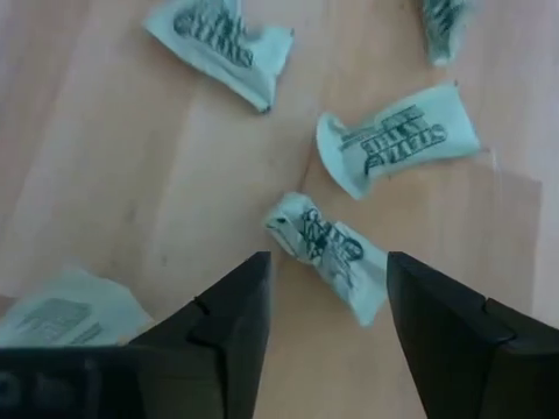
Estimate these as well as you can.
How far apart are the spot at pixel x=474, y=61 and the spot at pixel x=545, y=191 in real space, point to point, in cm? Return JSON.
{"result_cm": 5.7}
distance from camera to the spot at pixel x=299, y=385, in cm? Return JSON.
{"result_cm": 11.8}
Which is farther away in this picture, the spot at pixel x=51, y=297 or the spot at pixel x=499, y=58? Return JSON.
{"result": "spot at pixel x=499, y=58"}
